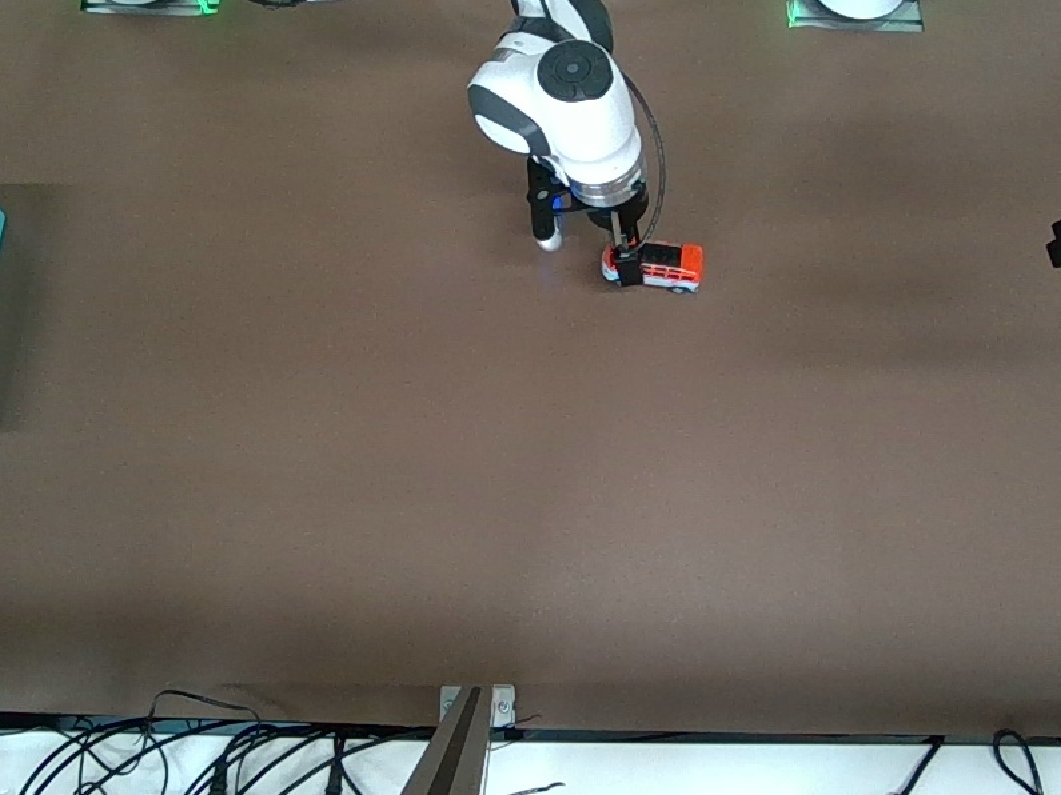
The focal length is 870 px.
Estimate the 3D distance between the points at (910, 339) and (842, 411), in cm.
13.4
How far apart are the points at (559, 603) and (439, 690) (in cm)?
16.3
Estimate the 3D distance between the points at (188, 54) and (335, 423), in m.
0.581
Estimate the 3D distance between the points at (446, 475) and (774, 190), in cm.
57.4
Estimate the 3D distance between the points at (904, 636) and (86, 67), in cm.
128.2
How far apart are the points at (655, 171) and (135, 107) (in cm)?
72.0
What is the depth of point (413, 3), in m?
1.239
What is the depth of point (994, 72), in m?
1.215
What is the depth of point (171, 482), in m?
1.038
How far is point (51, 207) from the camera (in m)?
1.157
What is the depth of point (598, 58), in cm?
79.6
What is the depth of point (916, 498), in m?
1.033
